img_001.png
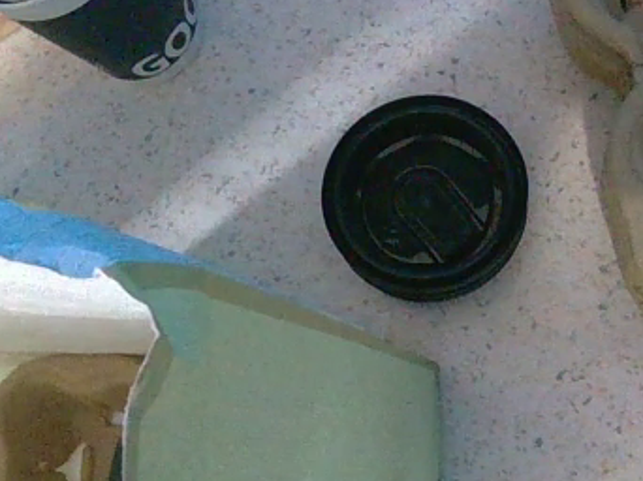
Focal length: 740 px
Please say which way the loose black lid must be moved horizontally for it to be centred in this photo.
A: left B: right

A

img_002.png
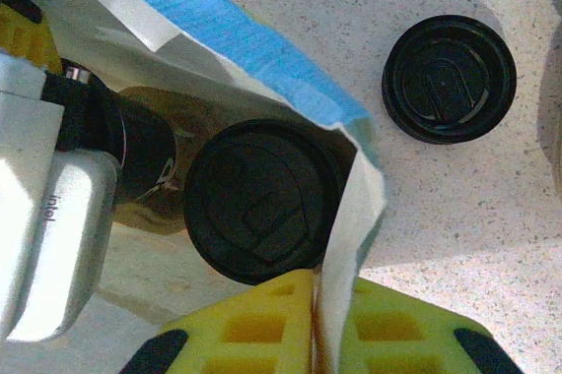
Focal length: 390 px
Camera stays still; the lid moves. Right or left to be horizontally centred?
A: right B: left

B

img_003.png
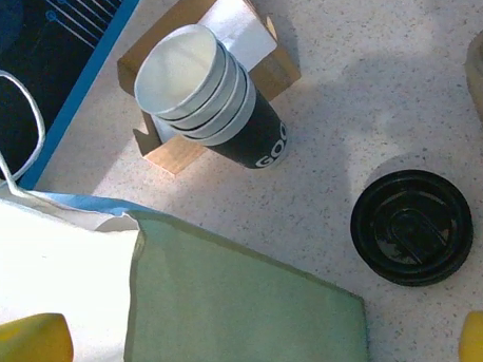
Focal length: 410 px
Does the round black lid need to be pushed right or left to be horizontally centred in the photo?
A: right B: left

B

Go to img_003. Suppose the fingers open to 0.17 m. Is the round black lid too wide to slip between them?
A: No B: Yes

A

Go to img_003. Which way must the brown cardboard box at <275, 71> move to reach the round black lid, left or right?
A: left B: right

B

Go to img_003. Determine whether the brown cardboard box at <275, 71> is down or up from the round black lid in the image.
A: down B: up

B

